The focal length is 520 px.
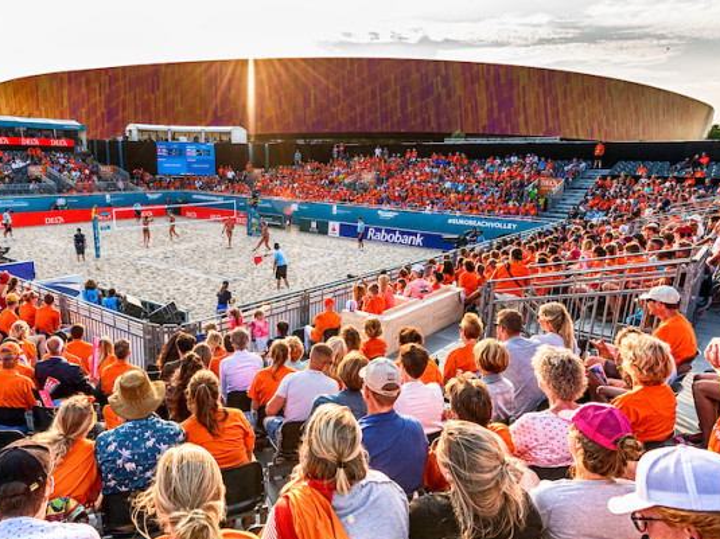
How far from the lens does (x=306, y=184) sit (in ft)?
141

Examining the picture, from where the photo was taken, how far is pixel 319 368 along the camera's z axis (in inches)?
203

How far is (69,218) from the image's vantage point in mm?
34817

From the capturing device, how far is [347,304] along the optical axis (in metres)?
11.5

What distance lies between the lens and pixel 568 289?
32.4 feet

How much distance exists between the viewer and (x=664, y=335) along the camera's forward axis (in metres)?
5.81

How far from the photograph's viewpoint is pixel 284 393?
16.5 ft

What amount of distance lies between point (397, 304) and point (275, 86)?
45198mm

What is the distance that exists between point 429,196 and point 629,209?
1177 cm

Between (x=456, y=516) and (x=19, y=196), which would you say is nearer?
(x=456, y=516)

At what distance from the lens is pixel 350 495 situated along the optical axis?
242 centimetres

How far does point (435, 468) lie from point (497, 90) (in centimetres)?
5194

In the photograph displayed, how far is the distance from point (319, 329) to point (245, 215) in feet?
92.3

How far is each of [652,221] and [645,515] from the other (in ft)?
58.8

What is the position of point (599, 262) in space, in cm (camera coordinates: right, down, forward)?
(418, -12, 967)

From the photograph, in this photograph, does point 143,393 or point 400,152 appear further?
point 400,152

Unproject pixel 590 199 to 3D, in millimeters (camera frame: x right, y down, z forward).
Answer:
(11849, -3684, 28512)

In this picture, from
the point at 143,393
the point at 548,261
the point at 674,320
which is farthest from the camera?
the point at 548,261

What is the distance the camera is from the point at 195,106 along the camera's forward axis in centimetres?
5147

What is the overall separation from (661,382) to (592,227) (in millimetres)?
16885

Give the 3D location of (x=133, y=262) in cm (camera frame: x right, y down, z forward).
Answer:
(-1004, -31, 2192)

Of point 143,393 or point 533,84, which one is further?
point 533,84

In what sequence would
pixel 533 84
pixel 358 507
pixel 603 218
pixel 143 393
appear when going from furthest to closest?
pixel 533 84 → pixel 603 218 → pixel 143 393 → pixel 358 507
